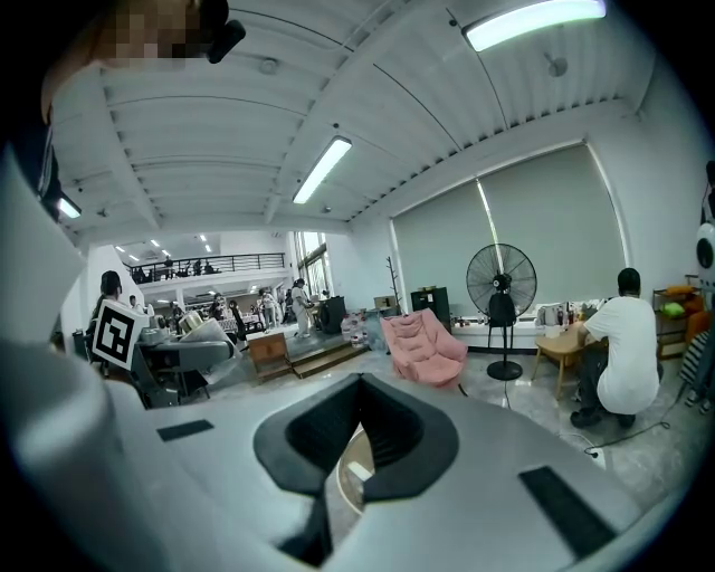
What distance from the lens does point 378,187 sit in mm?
2719

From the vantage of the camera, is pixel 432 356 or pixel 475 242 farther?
pixel 475 242

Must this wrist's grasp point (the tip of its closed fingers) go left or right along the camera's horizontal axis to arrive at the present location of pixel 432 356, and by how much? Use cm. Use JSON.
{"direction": "right", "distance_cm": 76.0}

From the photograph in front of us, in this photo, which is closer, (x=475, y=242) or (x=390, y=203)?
(x=475, y=242)

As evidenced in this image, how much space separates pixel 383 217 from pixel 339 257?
1.83 metres

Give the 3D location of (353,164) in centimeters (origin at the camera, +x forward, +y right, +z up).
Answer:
(204.1, -8.5, 176.7)

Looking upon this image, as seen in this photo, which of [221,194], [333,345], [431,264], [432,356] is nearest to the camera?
[432,356]

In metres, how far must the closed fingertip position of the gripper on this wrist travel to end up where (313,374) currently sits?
2.86

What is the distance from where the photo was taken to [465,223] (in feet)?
7.53

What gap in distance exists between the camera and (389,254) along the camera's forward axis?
331.4cm

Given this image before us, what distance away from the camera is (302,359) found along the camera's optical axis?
9.206 feet

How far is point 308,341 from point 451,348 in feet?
10.61

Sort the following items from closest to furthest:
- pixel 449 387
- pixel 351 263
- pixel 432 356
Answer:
pixel 449 387 < pixel 432 356 < pixel 351 263

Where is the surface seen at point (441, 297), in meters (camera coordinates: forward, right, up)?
(2.226, 1.152, -0.099)

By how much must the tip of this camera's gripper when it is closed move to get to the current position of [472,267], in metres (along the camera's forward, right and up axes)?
(1.528, 1.233, 0.306)

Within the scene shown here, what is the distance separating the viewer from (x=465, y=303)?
248.3 centimetres

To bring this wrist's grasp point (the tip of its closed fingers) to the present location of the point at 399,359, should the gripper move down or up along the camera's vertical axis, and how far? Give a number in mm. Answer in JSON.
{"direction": "down", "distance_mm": 530}

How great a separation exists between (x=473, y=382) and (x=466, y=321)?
1.15m

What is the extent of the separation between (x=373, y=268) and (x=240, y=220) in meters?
2.84

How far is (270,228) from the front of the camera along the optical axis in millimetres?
2939

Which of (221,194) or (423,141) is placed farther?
(221,194)

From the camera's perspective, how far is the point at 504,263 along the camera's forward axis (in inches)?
56.17

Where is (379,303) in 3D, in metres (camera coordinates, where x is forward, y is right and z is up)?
(3.576, 0.420, -0.272)

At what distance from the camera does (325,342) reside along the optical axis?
11.768 feet

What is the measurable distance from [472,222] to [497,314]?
58.78 inches

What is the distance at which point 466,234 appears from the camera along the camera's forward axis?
231.2 centimetres

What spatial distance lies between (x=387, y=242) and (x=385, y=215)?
0.59 metres
